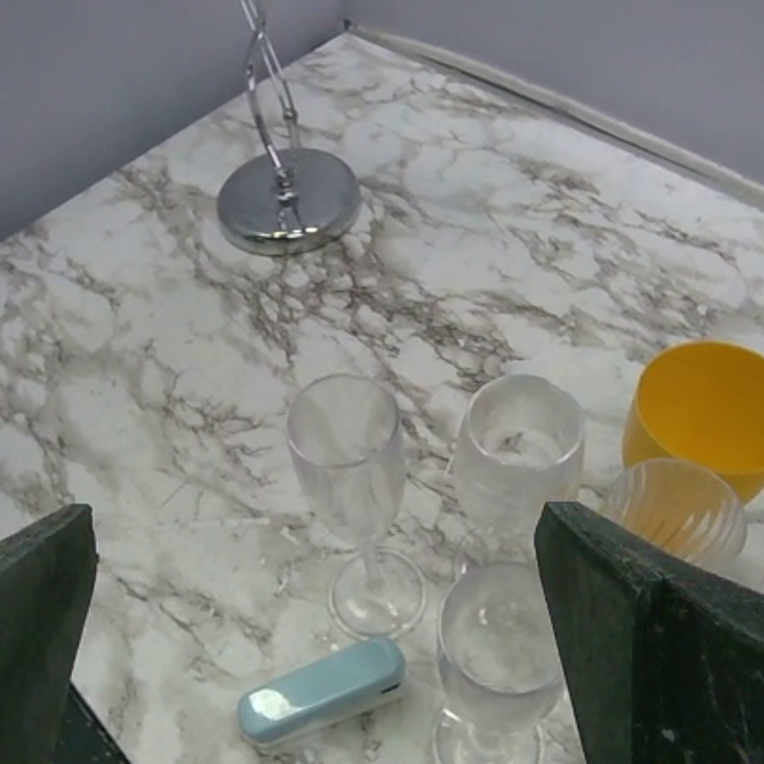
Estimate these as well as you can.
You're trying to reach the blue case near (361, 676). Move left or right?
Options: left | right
right
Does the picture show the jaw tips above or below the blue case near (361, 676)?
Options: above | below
above
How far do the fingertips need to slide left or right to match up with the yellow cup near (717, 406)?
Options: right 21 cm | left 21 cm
right 21 cm
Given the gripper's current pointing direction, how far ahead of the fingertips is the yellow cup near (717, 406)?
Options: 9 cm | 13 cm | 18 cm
18 cm
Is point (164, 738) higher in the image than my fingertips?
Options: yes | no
no
